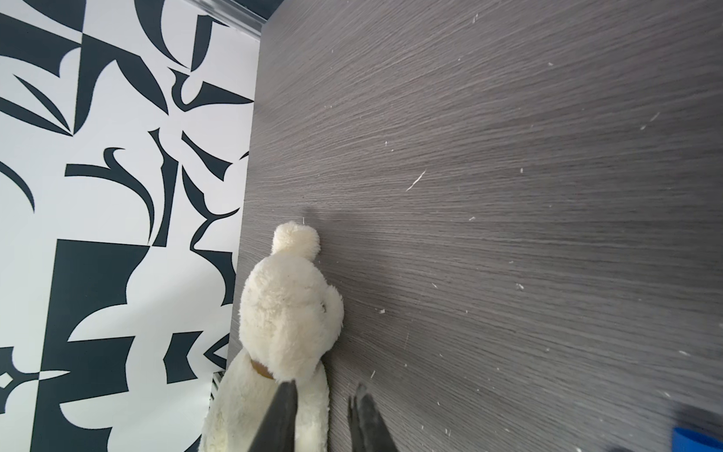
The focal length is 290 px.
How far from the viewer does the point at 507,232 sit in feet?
0.679

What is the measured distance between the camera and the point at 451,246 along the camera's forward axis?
0.235 metres

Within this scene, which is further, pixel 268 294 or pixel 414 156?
pixel 414 156

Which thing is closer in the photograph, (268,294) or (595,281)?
(595,281)

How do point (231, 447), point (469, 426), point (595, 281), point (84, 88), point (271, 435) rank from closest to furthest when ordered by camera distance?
point (271, 435)
point (595, 281)
point (469, 426)
point (231, 447)
point (84, 88)

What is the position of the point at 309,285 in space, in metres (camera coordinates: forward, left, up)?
(0.270, 0.050, -0.053)

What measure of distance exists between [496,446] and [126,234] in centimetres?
60.7

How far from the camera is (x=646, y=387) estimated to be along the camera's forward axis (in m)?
0.153

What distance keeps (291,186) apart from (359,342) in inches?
9.65

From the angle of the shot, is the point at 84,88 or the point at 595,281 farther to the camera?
the point at 84,88

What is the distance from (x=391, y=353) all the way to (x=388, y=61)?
27.2 cm

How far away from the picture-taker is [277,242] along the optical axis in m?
0.348

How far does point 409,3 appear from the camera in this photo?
11.74 inches

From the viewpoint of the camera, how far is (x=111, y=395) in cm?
48.2

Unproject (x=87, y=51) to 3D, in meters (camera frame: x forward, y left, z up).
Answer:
(0.444, 0.460, 0.273)

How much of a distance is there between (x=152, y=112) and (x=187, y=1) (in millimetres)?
220

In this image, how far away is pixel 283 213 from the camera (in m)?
0.454

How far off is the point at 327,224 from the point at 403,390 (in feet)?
0.618

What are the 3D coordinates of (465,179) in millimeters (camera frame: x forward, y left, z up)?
(232, -78, 33)

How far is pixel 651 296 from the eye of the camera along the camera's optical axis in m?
0.156

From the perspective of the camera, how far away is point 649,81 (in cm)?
16.6

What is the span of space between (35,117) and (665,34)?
27.83 inches

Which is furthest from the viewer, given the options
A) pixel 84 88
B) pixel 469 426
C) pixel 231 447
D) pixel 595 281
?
pixel 84 88
